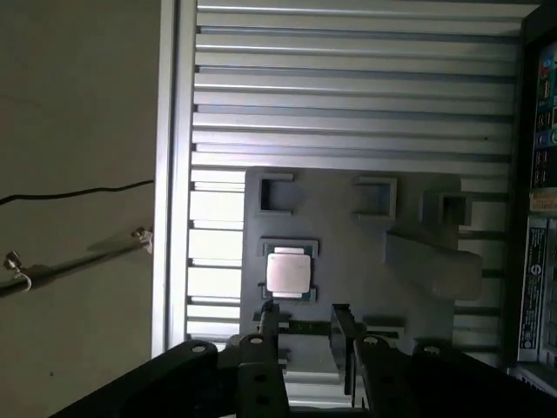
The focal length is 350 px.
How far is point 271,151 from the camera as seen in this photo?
35.1 centimetres

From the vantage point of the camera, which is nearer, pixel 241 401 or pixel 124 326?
pixel 241 401

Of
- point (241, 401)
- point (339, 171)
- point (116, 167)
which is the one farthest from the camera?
point (116, 167)

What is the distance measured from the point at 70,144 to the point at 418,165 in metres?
1.23

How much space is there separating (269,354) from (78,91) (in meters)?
1.36

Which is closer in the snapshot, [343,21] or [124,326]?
[343,21]

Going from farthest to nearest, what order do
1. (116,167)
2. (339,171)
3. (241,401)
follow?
1. (116,167)
2. (339,171)
3. (241,401)

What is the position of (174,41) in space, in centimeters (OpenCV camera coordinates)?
(-10.8, -17.7, 35.1)

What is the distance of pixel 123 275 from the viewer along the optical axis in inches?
46.82

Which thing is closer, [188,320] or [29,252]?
[188,320]

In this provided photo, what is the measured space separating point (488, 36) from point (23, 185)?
55.21 inches

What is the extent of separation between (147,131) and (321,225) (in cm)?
101.3

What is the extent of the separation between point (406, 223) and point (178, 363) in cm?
29.6

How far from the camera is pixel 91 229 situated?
3.897ft

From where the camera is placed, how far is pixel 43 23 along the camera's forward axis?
1177 millimetres

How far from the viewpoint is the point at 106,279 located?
119.1 cm

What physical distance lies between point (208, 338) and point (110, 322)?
1016 mm

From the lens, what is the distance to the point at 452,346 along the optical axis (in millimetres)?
354

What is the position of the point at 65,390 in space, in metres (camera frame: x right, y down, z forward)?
(-0.766, 0.636, 1.220)

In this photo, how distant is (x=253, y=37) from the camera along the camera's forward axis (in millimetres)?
347

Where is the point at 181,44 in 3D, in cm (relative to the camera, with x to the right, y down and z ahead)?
(-10.0, -17.3, 35.0)

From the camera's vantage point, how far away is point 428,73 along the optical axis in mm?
345

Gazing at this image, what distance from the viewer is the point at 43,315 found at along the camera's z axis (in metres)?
1.20
